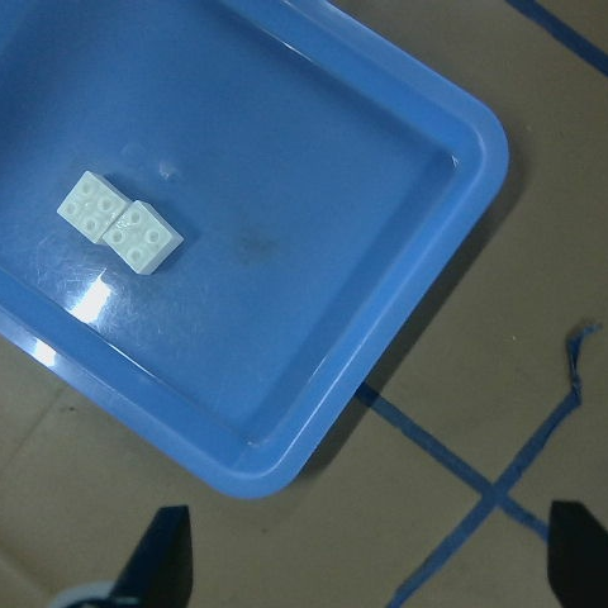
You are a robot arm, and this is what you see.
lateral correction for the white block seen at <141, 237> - left
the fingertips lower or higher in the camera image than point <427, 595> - higher
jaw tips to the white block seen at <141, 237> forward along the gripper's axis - 0.20 metres
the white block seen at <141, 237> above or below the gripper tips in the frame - above
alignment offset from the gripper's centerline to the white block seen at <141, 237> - left by 0.12 metres; up by 0.08 metres
